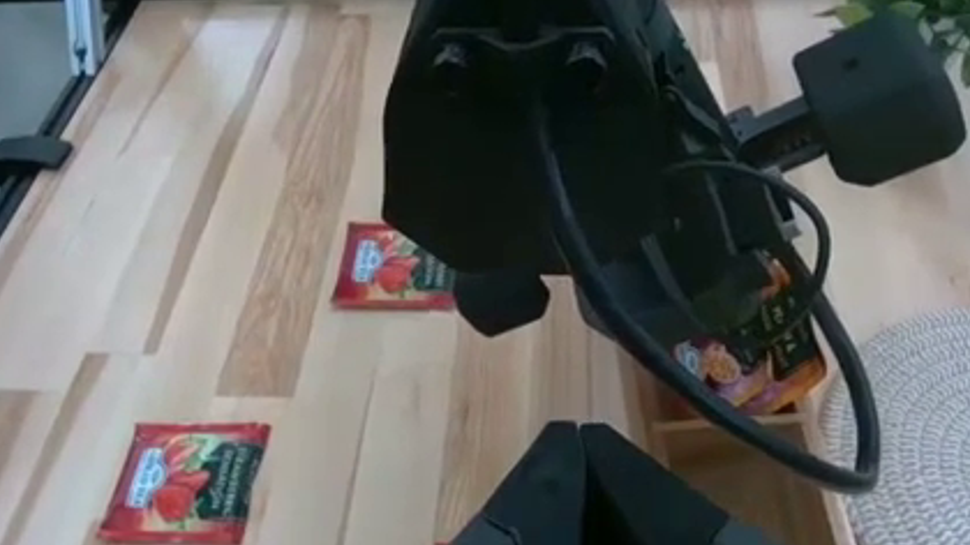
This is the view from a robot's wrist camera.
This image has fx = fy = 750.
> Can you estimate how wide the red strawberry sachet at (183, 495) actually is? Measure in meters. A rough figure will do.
My estimate is 0.07 m.
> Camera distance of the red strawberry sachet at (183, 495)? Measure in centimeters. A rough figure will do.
Approximately 38 cm.
